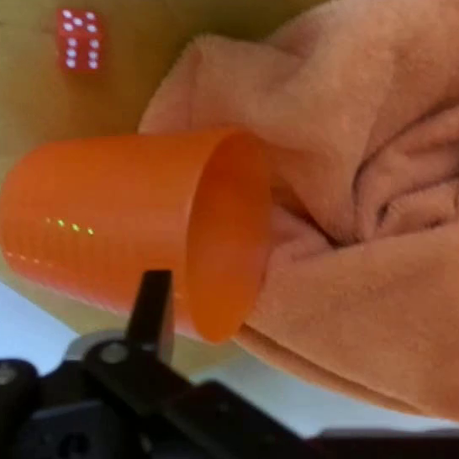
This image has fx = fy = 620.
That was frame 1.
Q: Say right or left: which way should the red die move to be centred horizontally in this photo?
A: Right
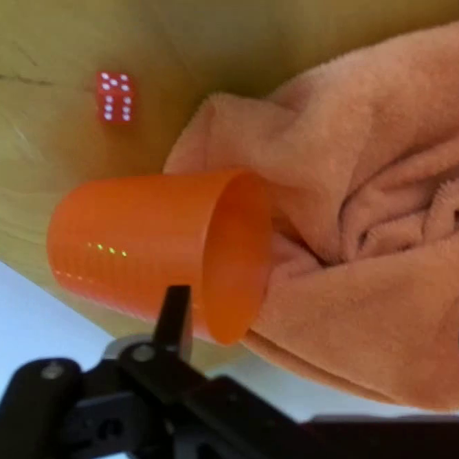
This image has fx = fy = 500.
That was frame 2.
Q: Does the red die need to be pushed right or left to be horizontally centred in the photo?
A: Right
